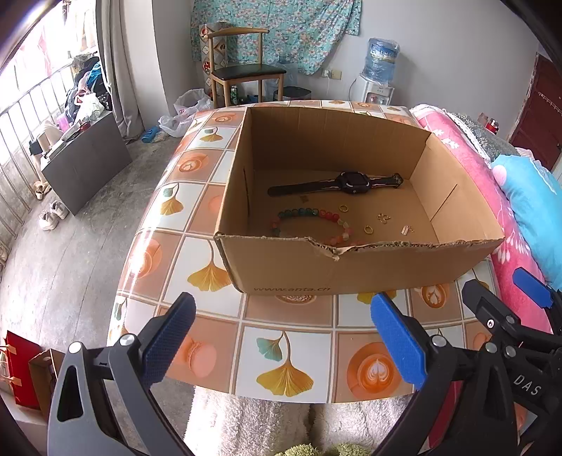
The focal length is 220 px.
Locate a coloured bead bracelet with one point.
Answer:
(309, 214)

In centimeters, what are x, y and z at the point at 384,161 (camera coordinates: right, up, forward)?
(17.5, 12.6, 32.2)

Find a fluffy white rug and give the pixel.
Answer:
(245, 424)

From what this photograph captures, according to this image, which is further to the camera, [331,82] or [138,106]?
[331,82]

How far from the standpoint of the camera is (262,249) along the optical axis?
0.461 ft

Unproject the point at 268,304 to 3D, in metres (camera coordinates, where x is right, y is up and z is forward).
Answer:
(-0.013, -0.071, 0.214)

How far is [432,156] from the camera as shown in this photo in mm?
272

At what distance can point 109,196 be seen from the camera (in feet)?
2.953

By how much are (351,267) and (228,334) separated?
132mm

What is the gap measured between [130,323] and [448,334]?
0.377m

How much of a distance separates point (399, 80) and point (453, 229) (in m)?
1.830

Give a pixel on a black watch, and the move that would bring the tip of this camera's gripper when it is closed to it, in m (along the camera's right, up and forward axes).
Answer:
(337, 184), offset (0.085, 0.114, 0.187)

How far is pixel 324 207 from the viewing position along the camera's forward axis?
0.297 metres

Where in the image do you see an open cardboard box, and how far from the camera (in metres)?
(351, 270), 0.167 metres

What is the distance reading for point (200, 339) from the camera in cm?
18.6

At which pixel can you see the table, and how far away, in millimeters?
[291,330], 200 millimeters

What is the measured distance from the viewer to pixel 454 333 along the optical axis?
187mm

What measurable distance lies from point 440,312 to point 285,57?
5.887 feet

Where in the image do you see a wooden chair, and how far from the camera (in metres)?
(245, 73), 0.924 metres

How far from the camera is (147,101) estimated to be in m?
1.030

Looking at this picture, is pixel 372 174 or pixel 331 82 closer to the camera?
pixel 372 174

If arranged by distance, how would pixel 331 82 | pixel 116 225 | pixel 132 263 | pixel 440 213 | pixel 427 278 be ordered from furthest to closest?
pixel 331 82 → pixel 116 225 → pixel 440 213 → pixel 132 263 → pixel 427 278

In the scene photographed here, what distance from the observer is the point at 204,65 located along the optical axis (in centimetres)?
114.4
